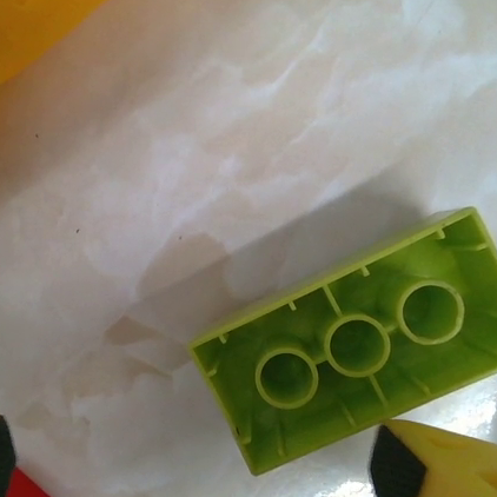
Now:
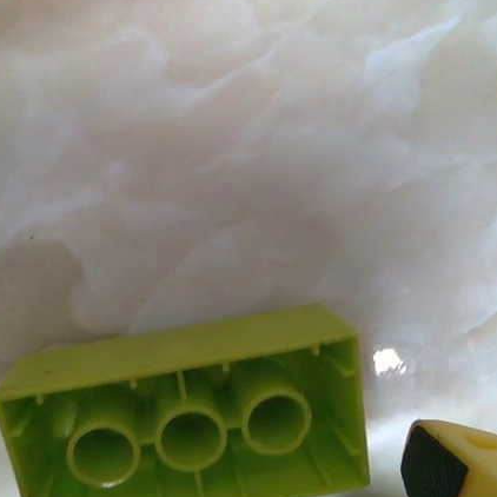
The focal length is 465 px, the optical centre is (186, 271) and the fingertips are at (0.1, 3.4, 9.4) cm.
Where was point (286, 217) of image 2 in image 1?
[381, 153]
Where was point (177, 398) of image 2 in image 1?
[333, 315]
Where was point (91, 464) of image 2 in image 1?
[278, 391]
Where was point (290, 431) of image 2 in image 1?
[447, 320]
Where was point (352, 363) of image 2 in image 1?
[481, 236]
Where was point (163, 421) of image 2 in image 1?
[327, 335]
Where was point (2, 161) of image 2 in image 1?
[145, 188]
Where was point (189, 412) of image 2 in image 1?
[348, 321]
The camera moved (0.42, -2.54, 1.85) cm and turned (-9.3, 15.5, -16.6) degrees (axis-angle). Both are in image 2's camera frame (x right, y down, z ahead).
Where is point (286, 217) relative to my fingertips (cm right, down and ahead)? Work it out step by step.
In image 1: (381, 153)
Lens distortion: small
Corrected for the turn = (381, 153) rotated by (9.3, -15.5, 16.6) degrees = (286, 125)
Shift in y = 125 - 217 = -92 px
Pixels from centre = 125 - 271 = -146 px
Depth = (focal length · move down - pixels from centre · move ahead) / shift = (465 · (-2.54) - (-146) · 1.85) / (-92) = (-1181.1 - (-270.1)) / (-92) = -911 / (-92) = 9.9 cm
Right of the camera = (x - centre x) · depth / focal length = (286 - 186) · 9.9 / 465 = 2.1 cm
Down from the camera = (y - centre y) · depth / focal length = (217 - 271) · 9.9 / 465 = -1.1 cm
Offset = (right, down, depth) - fingertips = (2.1, -1.1, 9.9) - (0.1, 3.4, 9.4) = (2.0, -4.5, 0.5) cm
Between the fingers? no
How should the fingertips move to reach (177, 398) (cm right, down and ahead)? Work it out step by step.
In image 1: (333, 315)
Lens distortion: small
Corrected for the turn = (333, 315) rotated by (9.3, -15.5, 16.6) degrees = (197, 260)
Shift in y = 260 - 398 = -138 px
Pixels from centre = 260 - 271 = -11 px
Depth = (focal length · move down - pixels from centre · move ahead) / shift = (465 · (-2.54) - (-11) · 1.85) / (-138) = (-1181.1 - (-20.35)) / (-138) = -1160.75 / (-138) = 8.4 cm
Right of the camera = (x - centre x) · depth / focal length = (177 - 186) · 8.4 / 465 = -0.2 cm
Down from the camera = (y - centre y) · depth / focal length = (398 - 271) · 8.4 / 465 = 2.3 cm
Offset = (right, down, depth) - fingertips = (-0.2, 2.3, 8.4) - (0.1, 3.4, 9.4) = (-0.3, -1.1, -1.0) cm
Between the fingers? maybe
